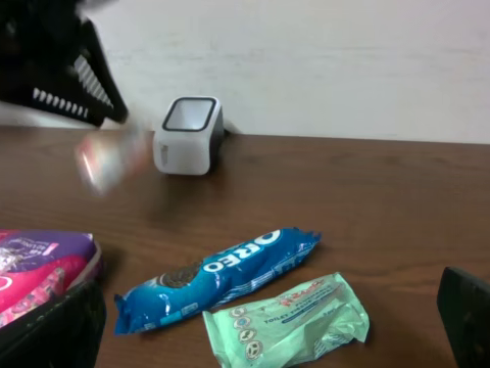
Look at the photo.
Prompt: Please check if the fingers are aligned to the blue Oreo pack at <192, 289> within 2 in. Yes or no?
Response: No

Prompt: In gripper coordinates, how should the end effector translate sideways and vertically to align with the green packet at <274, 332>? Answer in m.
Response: right by 0.007 / down by 0.124

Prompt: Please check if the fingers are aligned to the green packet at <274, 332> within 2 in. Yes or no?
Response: No

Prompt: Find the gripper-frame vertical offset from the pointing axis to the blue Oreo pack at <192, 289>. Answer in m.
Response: down by 0.123

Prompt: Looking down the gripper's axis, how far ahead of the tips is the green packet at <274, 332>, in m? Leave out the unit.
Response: 0.098

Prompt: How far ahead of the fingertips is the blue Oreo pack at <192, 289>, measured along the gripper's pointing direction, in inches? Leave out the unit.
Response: 5.5

